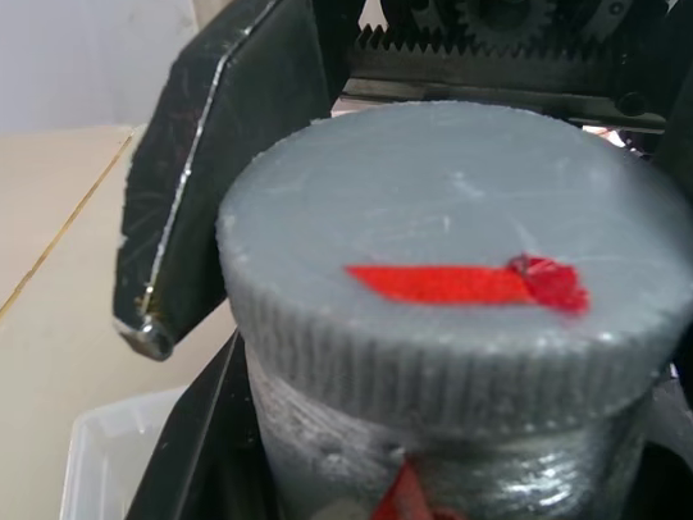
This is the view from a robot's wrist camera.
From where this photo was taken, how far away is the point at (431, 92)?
Roughly 98 millimetres

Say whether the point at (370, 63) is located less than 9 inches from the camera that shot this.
Yep

